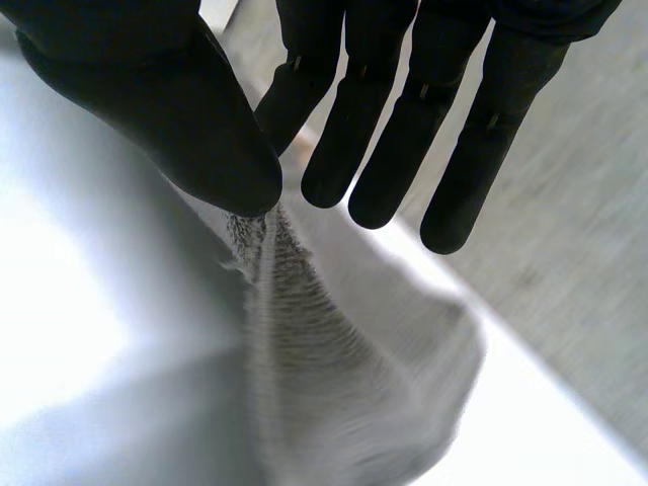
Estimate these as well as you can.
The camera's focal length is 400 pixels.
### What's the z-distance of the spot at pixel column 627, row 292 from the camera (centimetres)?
48.9 centimetres, roughly.

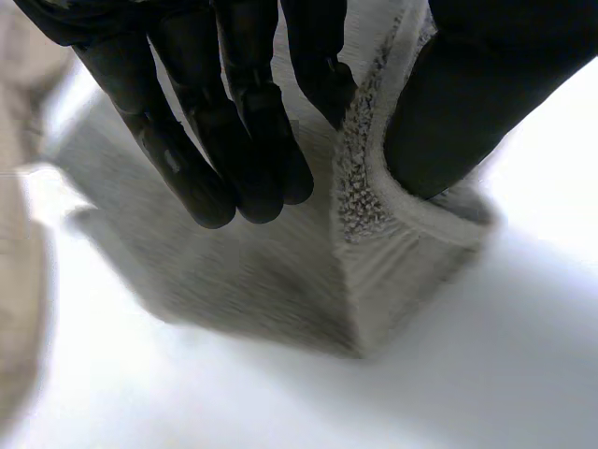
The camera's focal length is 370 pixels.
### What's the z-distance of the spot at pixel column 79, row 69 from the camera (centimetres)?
37.0 centimetres, roughly.

